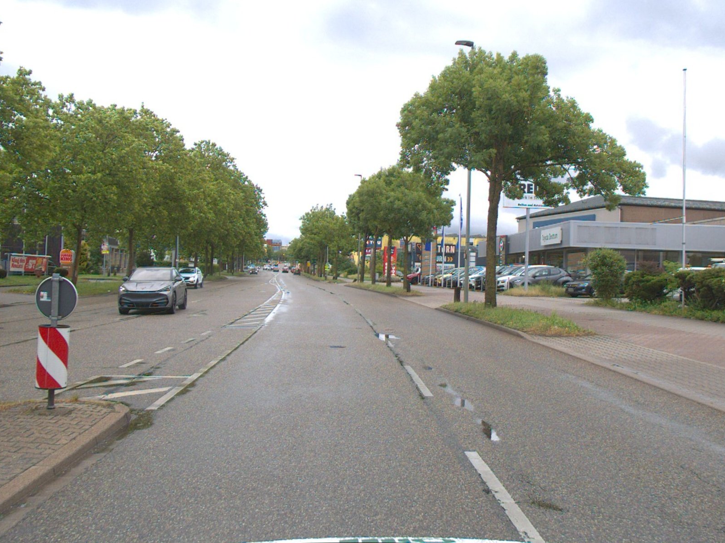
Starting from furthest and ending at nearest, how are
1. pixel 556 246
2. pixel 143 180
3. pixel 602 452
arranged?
pixel 556 246 → pixel 143 180 → pixel 602 452

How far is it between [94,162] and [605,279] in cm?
2614

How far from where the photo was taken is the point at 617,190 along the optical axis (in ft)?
81.0

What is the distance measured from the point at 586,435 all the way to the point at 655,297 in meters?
22.6

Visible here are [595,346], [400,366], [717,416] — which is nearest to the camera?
[717,416]

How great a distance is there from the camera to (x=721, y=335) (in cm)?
1697

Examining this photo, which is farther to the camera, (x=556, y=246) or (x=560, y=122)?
(x=556, y=246)

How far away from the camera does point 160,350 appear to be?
14.6 metres

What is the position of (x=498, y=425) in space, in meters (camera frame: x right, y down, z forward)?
(1.44, 1.55, 7.76)

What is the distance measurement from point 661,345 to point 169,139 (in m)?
47.4

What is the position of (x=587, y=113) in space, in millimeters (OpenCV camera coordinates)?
(7356, -4925, 23923)

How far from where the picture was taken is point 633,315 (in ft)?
80.7

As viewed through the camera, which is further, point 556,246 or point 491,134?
point 556,246

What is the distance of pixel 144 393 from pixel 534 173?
18843 mm

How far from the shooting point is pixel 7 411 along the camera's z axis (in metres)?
7.56

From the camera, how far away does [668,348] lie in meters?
14.3

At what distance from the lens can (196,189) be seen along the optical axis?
56113 millimetres

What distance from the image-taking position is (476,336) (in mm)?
17880

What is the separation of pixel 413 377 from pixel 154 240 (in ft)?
216

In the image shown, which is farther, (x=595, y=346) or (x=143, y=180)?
(x=143, y=180)

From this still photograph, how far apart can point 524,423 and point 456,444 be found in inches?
54.5

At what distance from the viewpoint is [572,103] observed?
2409 centimetres

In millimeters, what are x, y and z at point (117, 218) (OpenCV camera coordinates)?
(-13597, -2824, 40503)
